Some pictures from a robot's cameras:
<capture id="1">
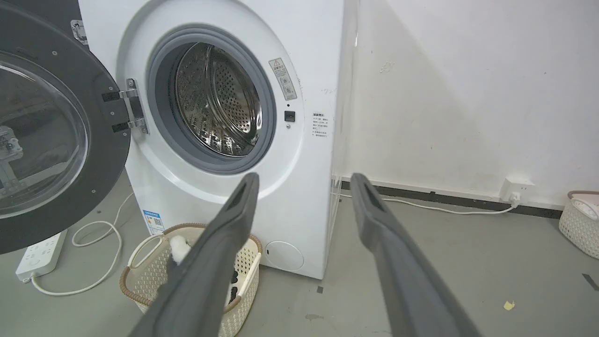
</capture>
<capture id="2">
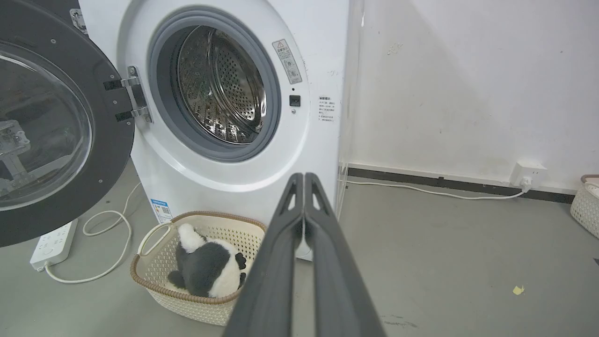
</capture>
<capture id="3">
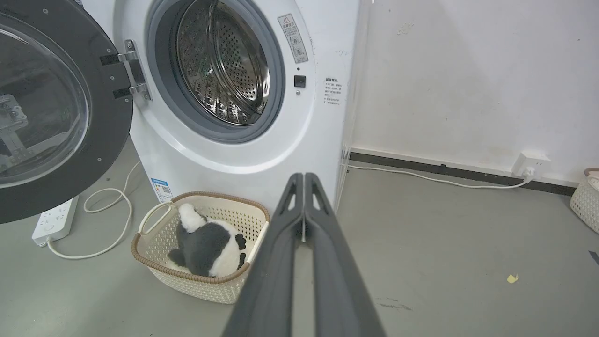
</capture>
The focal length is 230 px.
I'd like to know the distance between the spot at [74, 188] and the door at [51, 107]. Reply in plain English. Estimated: 18.1 centimeters.
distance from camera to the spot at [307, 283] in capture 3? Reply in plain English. About 58.0 centimeters.
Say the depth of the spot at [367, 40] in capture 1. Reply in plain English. Depth: 81.8 centimeters.
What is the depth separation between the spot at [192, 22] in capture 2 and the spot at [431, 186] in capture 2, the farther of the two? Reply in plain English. Approximately 54.8 centimeters.
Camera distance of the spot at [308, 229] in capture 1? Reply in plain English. It's about 56.7 centimeters away.
